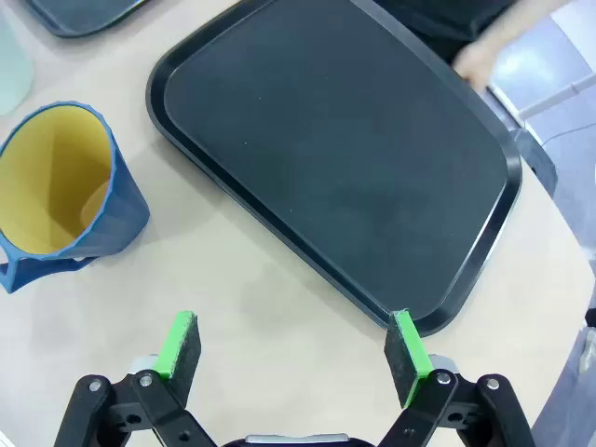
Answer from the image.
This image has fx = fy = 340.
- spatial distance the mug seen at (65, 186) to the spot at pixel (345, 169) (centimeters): 21.9
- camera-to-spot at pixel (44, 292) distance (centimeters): 22.1
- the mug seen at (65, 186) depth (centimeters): 19.1
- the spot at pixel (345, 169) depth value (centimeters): 28.1
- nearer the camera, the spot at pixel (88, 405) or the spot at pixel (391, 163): spot at pixel (88, 405)
